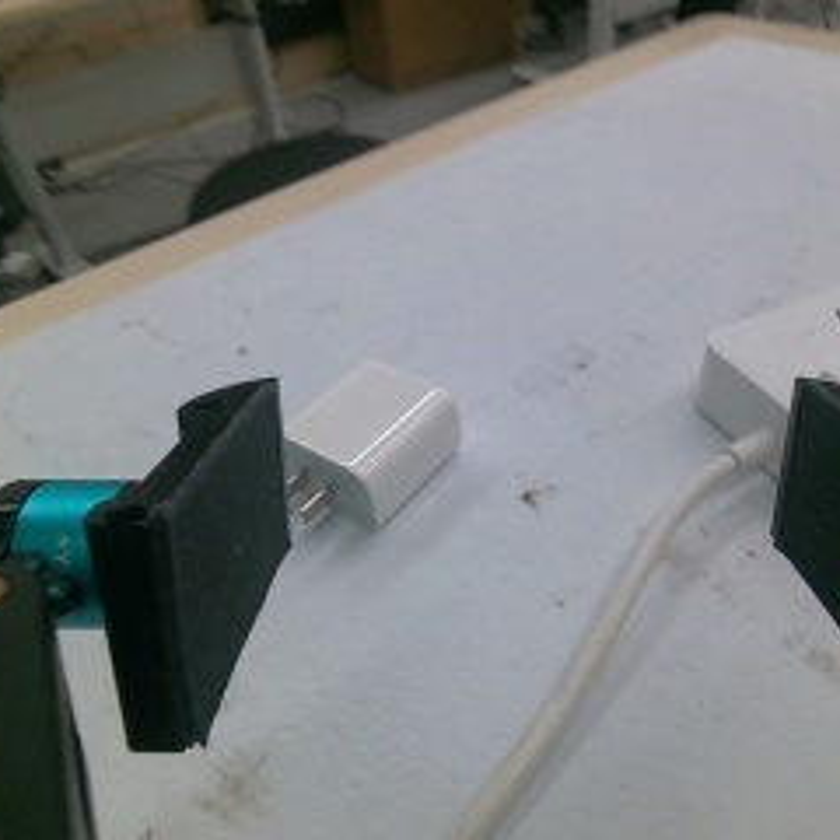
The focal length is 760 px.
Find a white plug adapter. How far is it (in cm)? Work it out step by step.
Pixel: (376, 435)
Opposite edges: (318, 400), (412, 494)
Size in pixels = √((412 − 318)² + (494 − 400)²) = 133 px
Physical size ≈ 4.6 cm
Distance = focal length × physical size / size in pixels = 760 × 4.6 / 133 = 26.3 cm
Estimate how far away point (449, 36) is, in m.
2.55
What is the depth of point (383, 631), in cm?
22.9
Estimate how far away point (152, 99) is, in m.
1.74
